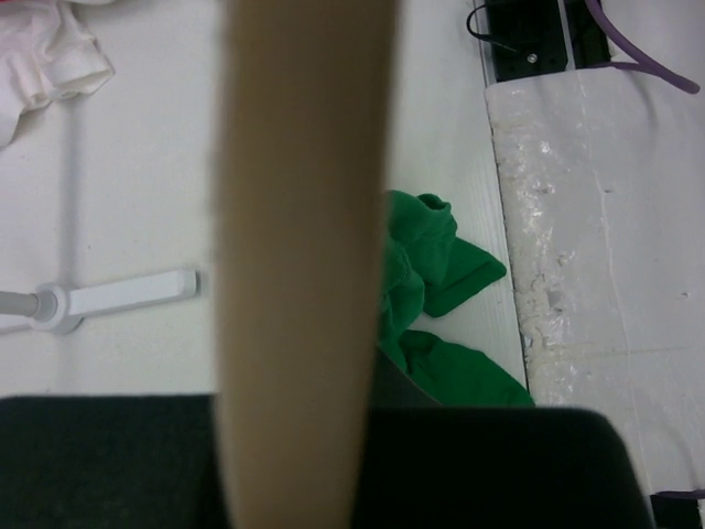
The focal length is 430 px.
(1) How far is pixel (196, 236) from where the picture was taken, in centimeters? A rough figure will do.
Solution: About 49 cm.
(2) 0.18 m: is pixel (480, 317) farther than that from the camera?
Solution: Yes.
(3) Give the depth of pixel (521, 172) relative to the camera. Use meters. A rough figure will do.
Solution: About 0.43 m.
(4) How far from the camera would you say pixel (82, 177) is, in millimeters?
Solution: About 534 mm.
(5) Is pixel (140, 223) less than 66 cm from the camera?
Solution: Yes.
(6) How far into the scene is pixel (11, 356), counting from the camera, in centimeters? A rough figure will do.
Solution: About 52 cm.
